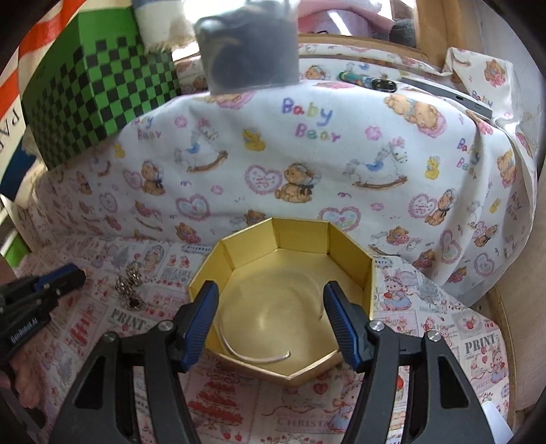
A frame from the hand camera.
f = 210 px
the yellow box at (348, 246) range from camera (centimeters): 14.8
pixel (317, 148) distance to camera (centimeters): 12.5
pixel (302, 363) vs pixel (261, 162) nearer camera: pixel (302, 363)
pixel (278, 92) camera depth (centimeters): 11.0
